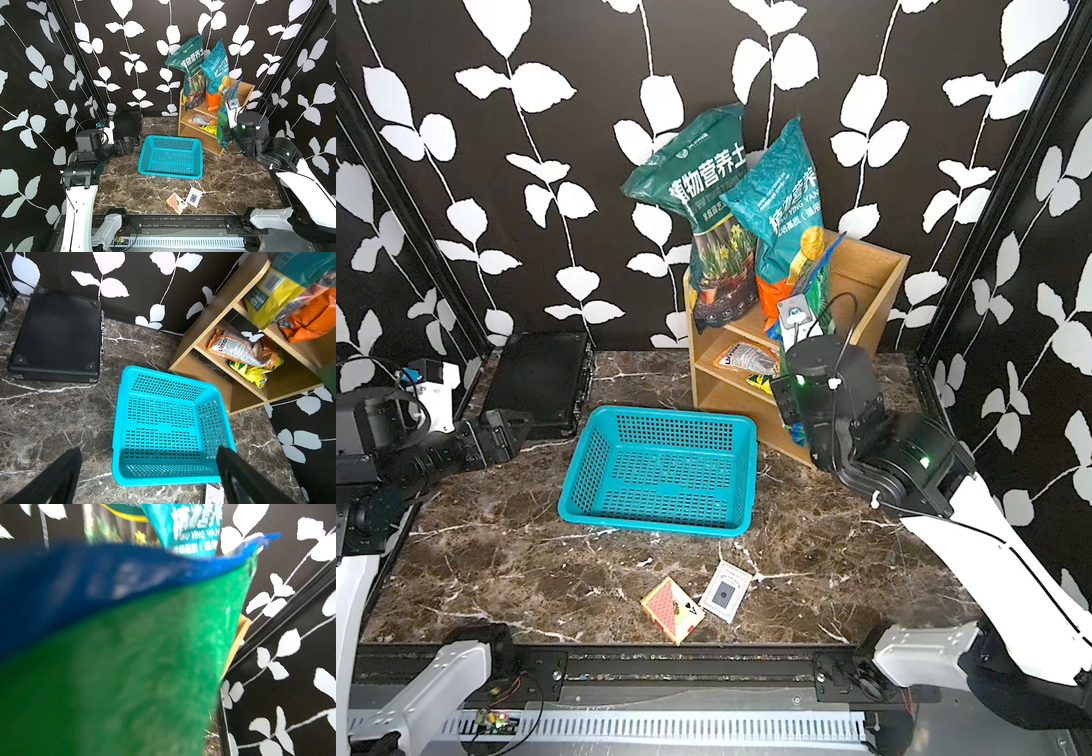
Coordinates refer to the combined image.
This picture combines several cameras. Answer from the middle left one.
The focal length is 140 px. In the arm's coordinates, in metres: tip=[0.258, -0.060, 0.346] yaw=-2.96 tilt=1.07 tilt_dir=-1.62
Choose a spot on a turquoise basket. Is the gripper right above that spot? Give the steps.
Turquoise basket: at (165, 481)
Spot straight below the gripper: (99, 464)
Offset right in the picture ~ 0.127 m
Offset up in the picture ~ -0.028 m
Picture right, in the arm's axes = (cos(yaw), sin(yaw)) = (cos(-2.96), sin(-2.96)) = (-0.984, -0.181)
Picture up, in the arm's axes = (-sin(yaw), cos(yaw)) = (0.181, -0.984)
Move = offset right * picture right + offset up * picture up = 0.127 * (-0.984, -0.181) + (-0.028) * (0.181, -0.984) = (-0.130, 0.005) m
New position = tip + move = (0.258, -0.060) + (-0.130, 0.005) = (0.128, -0.055) m
Distance to move = sqrt((-0.130)**2 + 0.005**2) = 0.130 m
Lined up (within 0.02 m)? 0.130 >= 0.02, so no
